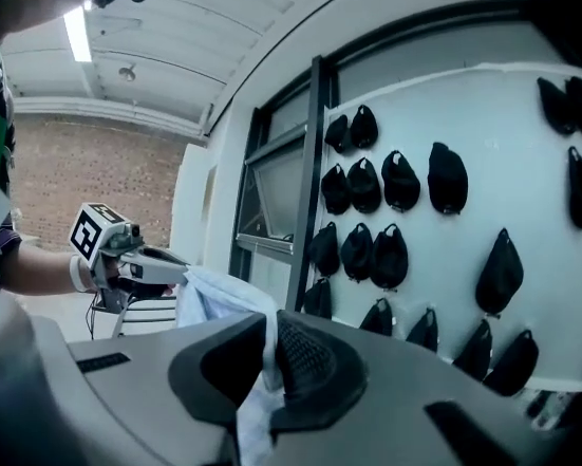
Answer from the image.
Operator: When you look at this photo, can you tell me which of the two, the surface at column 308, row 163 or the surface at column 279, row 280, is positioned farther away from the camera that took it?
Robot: The surface at column 279, row 280.
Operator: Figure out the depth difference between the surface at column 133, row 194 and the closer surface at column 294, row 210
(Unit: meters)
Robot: Roughly 0.28 m.
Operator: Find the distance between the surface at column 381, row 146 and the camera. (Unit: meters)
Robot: Roughly 0.66 m.
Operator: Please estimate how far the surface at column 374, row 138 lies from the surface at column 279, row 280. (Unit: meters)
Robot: Roughly 1.25 m.
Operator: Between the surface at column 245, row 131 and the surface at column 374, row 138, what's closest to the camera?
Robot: The surface at column 374, row 138.
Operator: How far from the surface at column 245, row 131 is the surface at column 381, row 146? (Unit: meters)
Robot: Roughly 1.44 m.
